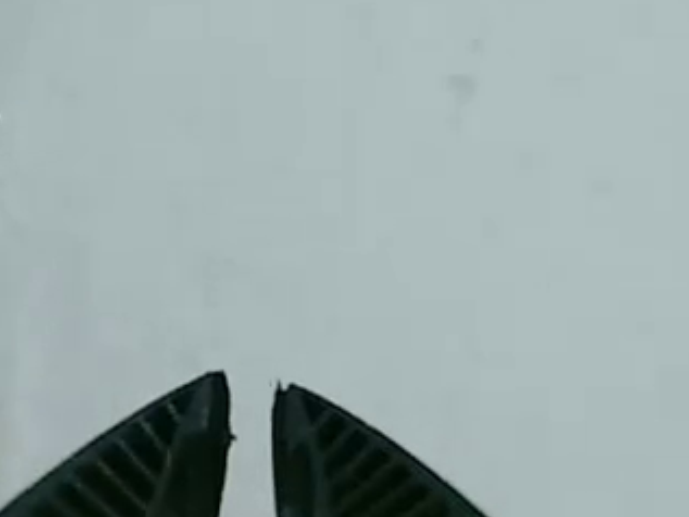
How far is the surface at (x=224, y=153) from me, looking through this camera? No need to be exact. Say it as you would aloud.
Thirty-two centimetres
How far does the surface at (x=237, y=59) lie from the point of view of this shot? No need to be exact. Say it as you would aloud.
Thirty-four centimetres
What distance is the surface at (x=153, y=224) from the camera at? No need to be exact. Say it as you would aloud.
Thirty centimetres
